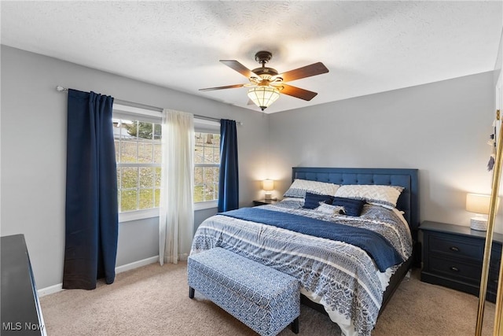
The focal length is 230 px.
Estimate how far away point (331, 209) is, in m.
2.967
